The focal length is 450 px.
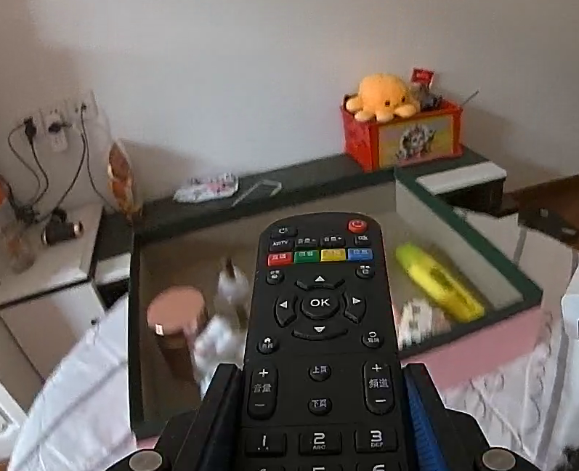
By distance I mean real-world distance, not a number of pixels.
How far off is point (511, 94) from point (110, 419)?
1.71m

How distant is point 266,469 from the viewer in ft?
0.28

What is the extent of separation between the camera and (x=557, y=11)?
138.6cm

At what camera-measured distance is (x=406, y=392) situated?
3.89 inches

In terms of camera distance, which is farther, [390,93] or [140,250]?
[390,93]

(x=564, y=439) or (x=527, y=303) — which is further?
(x=527, y=303)

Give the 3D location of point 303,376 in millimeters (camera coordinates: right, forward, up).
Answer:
(3, 106, -35)

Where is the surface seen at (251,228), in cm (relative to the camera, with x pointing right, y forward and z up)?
(-3.7, 44.2, 0.7)

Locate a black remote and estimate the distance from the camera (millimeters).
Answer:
[320,422], 94 millimeters

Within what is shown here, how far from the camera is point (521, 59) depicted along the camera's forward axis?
1.45 meters

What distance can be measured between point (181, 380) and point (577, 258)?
0.37 meters

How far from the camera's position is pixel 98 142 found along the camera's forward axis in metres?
1.22

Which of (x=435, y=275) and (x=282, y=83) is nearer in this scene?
(x=435, y=275)

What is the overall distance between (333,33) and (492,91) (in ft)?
2.17

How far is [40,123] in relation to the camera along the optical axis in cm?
113.7

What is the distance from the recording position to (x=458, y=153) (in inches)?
51.89

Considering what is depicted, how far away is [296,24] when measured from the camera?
4.008ft

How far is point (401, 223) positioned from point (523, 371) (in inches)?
8.56
